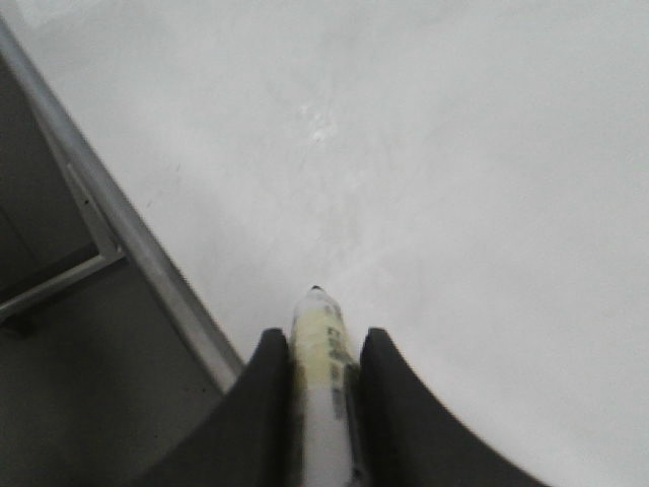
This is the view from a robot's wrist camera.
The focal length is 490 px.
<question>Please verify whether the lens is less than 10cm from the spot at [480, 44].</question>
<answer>no</answer>
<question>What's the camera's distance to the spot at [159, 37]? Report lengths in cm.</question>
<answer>32.5cm</answer>
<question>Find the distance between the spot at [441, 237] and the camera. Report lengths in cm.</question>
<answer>21.5cm</answer>
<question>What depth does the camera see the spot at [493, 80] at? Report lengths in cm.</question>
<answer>20.9cm</answer>
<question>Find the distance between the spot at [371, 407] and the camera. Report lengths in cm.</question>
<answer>8.8cm</answer>
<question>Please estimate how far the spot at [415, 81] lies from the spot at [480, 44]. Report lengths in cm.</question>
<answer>3.1cm</answer>
